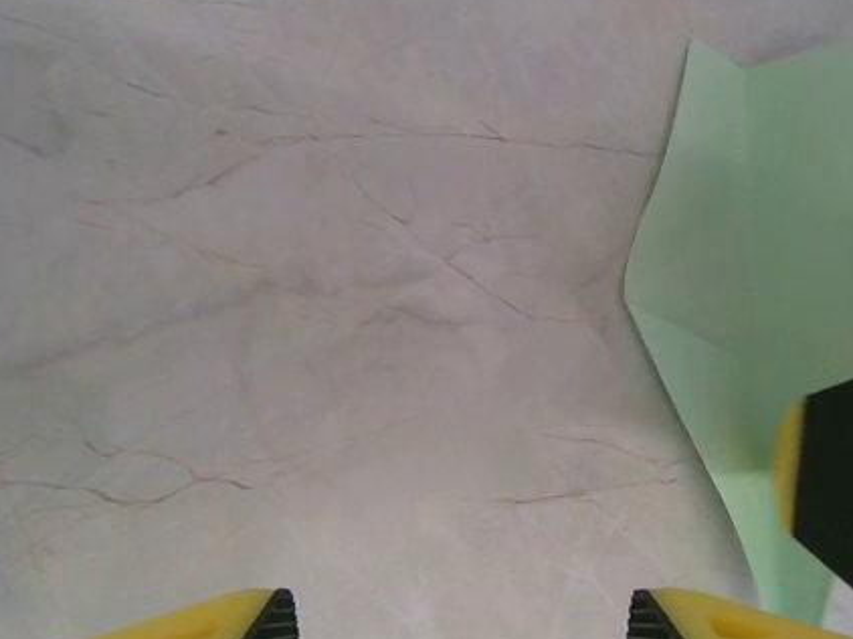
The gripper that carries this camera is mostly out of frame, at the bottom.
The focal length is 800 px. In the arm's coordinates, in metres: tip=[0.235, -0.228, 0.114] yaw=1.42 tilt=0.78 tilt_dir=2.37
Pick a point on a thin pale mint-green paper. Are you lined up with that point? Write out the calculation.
Thin pale mint-green paper: pixel (779, 221)
Where the gripper would land if lowered straight down: (239, 547)
Offset right in the image ≈ 0.178 m
Offset up in the image ≈ 0.098 m
Image right, in the arm's axes = (cos(yaw), sin(yaw)) = (cos(1.42), sin(1.42)) = (0.150, 0.989)
Image up, in the arm's axes = (-sin(yaw), cos(yaw)) = (-0.989, 0.150)
Move = offset right · image right + offset up · image up = 0.178 · (0.150, 0.989) + 0.098 · (-0.989, 0.150) = (-0.070, 0.191) m
New position = tip + move = (0.235, -0.228) + (-0.070, 0.191) = (0.165, -0.037) m
Length of the move = √((-0.070)² + 0.191²) = 0.203 m
Lined up (within 0.02 m)? 0.203 ≥ 0.02, so no
